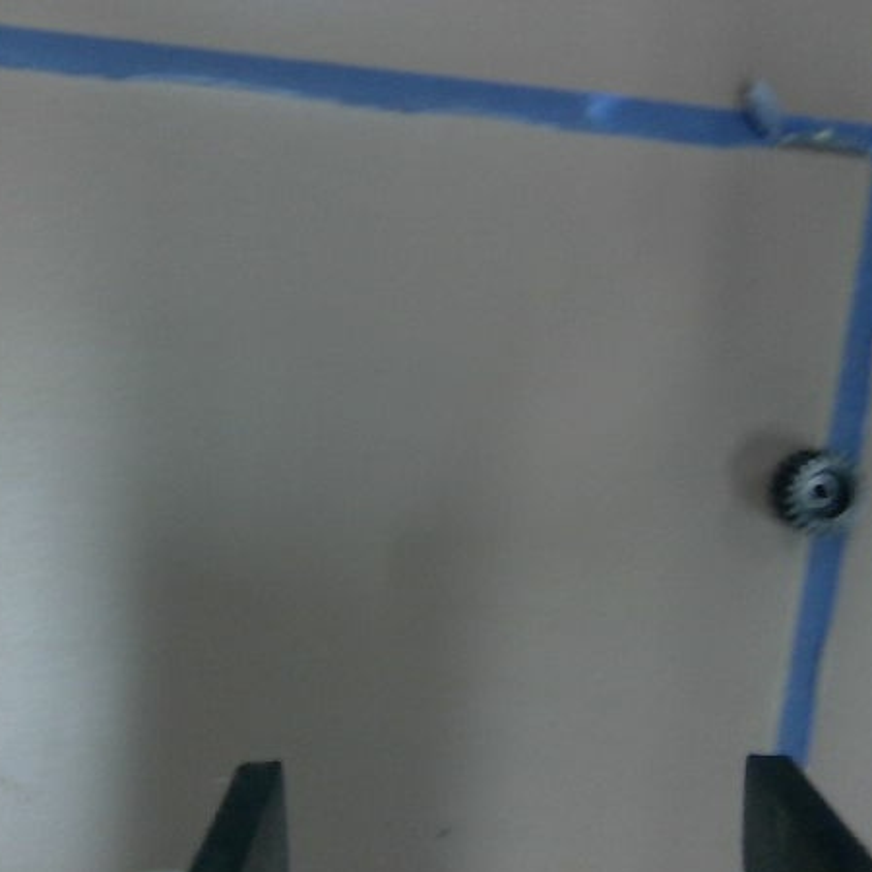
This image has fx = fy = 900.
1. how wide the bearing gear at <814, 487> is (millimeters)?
24 millimeters
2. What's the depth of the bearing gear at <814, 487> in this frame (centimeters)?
24.5 centimeters
